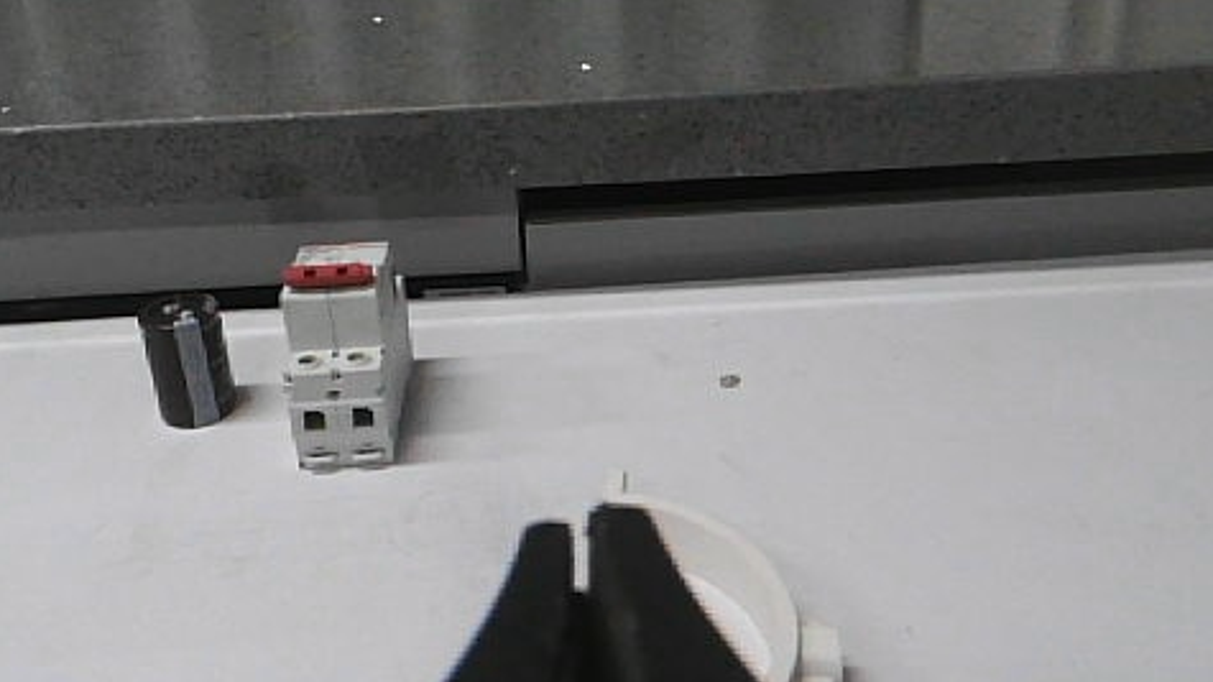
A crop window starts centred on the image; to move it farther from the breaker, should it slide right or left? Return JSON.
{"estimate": "right"}

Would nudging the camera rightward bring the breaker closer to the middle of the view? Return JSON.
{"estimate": "no"}

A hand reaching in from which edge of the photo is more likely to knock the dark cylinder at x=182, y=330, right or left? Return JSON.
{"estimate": "left"}

